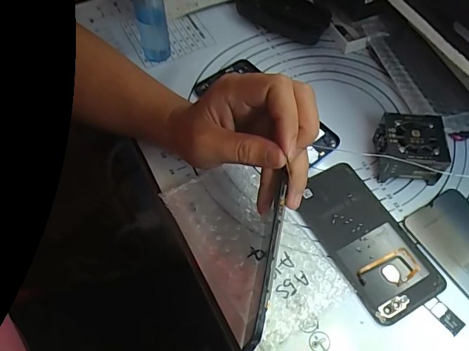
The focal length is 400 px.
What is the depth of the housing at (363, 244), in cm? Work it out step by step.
Edges: (315, 174), (416, 308)
Real size ~ 15.0 cm
Apparent size = sqrt((416 - 315)**2 + (308 - 174)**2) = 168 px
Depth = focal length * real size / apparent size = 400 * 15.0 / 168 = 35.7 cm
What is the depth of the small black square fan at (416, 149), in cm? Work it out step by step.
Edges: (374, 148), (449, 148)
Real size ~ 7.2 cm
Apparent size = 449 - 374 = 75 px
Depth = focal length * real size / apparent size = 400 * 7.2 / 75 = 38.4 cm
